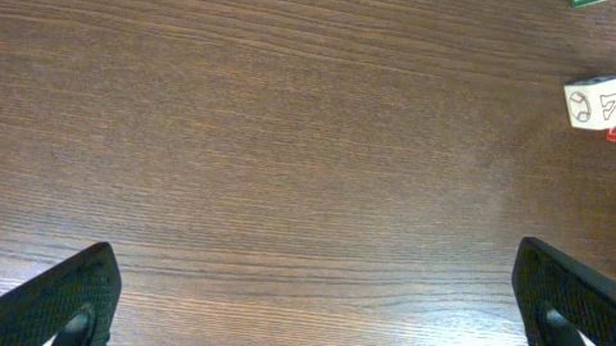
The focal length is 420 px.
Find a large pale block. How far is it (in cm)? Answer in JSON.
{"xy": [602, 96], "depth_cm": 26.8}
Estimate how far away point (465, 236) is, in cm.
29.8
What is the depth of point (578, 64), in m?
0.30
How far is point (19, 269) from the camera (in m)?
0.28
